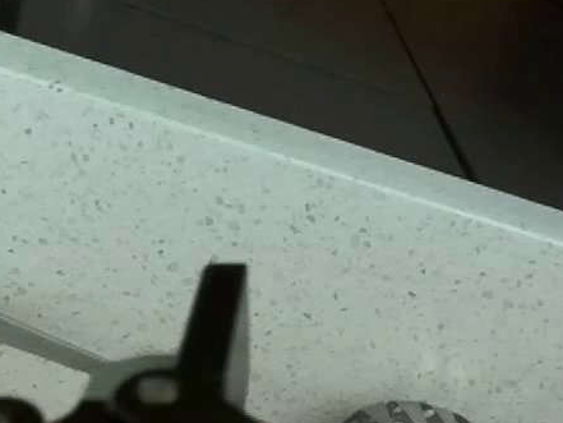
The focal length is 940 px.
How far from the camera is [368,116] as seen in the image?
1.624ft

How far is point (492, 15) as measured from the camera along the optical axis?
90.7cm

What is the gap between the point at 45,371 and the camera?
1.400 ft

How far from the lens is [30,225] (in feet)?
1.281

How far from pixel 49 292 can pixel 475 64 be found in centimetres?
41.0

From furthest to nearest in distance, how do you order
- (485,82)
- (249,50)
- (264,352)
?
1. (485,82)
2. (249,50)
3. (264,352)

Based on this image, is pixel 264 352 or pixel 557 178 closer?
pixel 264 352

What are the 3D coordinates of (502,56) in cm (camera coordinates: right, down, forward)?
(18.0, -12.6, 75.3)

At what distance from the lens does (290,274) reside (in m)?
0.408

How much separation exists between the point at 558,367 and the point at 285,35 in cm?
26.2

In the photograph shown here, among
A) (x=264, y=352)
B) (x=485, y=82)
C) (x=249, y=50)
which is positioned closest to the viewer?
(x=264, y=352)

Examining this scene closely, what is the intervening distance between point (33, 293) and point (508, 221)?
207 mm

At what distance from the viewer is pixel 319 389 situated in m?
0.439

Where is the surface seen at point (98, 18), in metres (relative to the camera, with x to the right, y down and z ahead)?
(-0.091, -0.096, 0.471)

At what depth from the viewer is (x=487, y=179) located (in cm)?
47.1

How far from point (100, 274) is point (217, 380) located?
28.7cm

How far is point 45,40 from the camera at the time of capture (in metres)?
0.422

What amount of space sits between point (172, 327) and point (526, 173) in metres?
0.215

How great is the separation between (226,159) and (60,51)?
8.3cm

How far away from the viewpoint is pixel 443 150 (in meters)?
0.490

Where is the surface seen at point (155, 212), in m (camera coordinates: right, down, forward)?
(-0.052, 0.000, 0.391)

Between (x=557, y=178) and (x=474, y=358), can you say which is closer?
(x=474, y=358)
